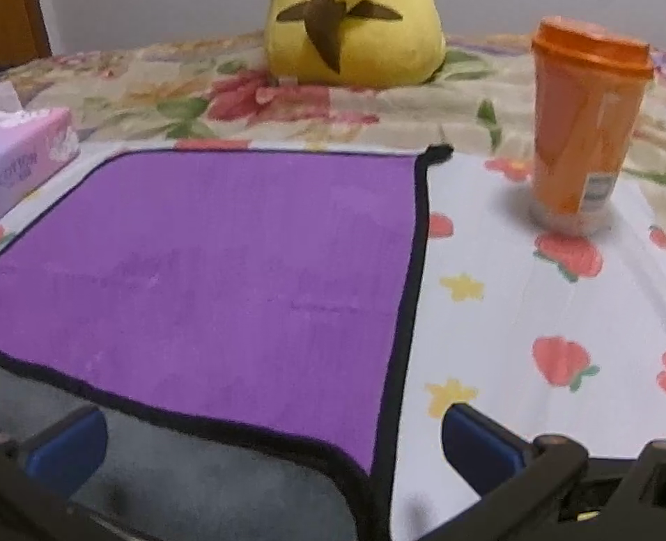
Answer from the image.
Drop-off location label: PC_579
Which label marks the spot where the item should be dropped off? PC_579
What distance separates pixel 664,11 from the camera, in cm? 124.5 centimetres.
Quick check: how far is pixel 508,168 from the orange lidded cup at 584,124, in cm? 12.8 centimetres.
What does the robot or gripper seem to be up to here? The gripper is open over a black-edged purple cloth, perhaps about to handle it, but the exact task isn't clear.
Compare the depth of pixel 508,537 and pixel 508,168. Which is farther? Pixel 508,168.
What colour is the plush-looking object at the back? It is mostly yellow, with some brown parts.
Estimate the distance between the camera and the orange lidded cup at 584,124. In cm, please. 27.5 centimetres.
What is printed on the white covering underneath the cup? Strawberries and yellow stars
